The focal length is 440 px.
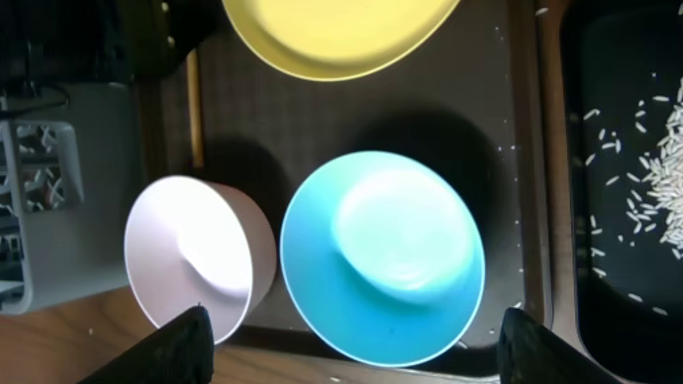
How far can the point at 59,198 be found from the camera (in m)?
0.321

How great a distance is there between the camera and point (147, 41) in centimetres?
26.0

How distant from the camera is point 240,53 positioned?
1.055ft

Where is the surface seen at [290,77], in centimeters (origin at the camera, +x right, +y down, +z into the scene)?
(-3.6, -8.0, 30.5)

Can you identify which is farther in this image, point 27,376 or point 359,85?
point 27,376

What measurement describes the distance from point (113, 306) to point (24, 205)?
0.510 ft

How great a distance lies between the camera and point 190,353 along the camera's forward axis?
0.296 ft

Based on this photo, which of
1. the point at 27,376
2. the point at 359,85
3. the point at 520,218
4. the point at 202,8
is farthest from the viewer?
the point at 27,376

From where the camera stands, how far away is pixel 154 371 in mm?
79

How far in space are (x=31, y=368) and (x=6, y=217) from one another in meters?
0.175

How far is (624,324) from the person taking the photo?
0.231 meters

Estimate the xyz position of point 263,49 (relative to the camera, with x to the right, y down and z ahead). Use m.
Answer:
(-0.053, -0.097, 0.296)

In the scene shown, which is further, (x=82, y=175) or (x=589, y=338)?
(x=82, y=175)

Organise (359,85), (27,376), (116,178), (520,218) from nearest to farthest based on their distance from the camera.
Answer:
1. (520,218)
2. (359,85)
3. (116,178)
4. (27,376)

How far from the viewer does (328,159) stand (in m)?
0.300

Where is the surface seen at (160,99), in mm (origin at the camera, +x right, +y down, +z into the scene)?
(-148, -77, 360)

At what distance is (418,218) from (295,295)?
8.7 centimetres

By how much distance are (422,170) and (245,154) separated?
0.152 metres

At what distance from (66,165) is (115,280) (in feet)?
0.325

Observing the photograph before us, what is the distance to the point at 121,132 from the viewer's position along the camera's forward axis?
36.3 centimetres

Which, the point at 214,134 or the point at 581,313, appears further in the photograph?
the point at 214,134

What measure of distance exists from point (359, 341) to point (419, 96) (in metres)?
0.151

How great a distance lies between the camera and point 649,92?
0.707ft
